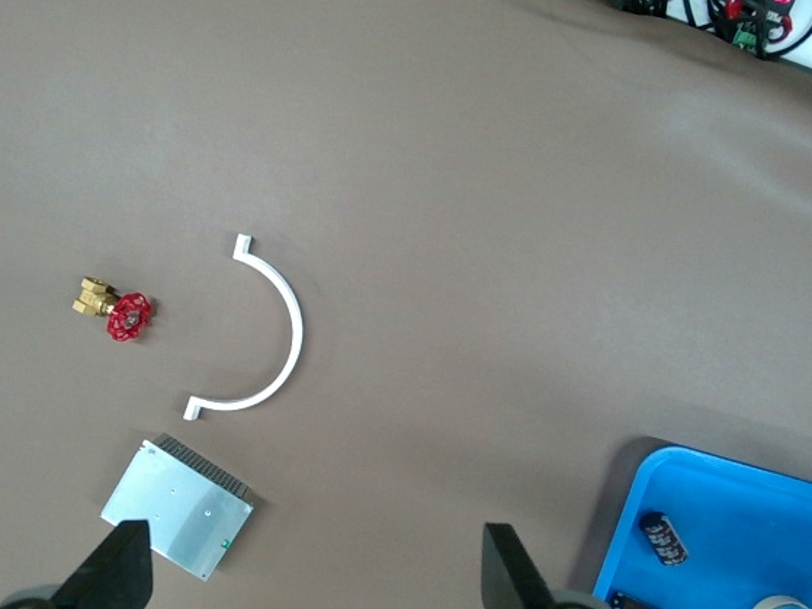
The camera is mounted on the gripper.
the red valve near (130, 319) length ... 5.2 centimetres
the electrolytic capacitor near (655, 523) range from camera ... 56.8 centimetres
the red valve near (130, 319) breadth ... 3.7 centimetres
